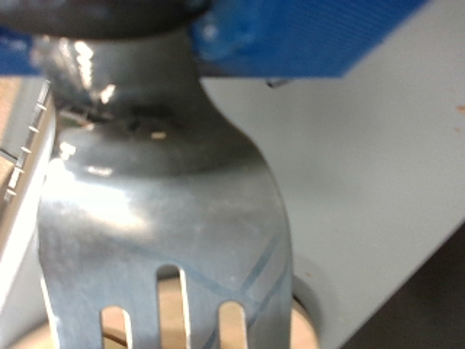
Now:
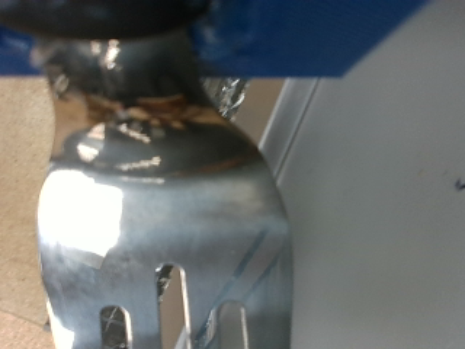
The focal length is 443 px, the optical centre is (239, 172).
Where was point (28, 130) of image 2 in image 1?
out of view
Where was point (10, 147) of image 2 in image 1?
out of view
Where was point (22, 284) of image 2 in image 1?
out of view
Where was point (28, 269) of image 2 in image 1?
out of view
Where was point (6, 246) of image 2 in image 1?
out of view
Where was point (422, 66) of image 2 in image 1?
out of view
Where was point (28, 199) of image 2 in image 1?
out of view
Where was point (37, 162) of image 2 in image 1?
out of view
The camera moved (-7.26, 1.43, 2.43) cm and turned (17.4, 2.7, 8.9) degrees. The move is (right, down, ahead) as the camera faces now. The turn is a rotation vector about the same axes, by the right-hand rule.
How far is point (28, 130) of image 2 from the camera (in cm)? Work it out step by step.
Match in image 1: out of view, so can't triangulate
Estimated depth ≈ 36.3 cm
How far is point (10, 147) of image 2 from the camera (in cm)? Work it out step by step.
Match in image 1: out of view, so can't triangulate
Estimated depth ≈ 36.4 cm
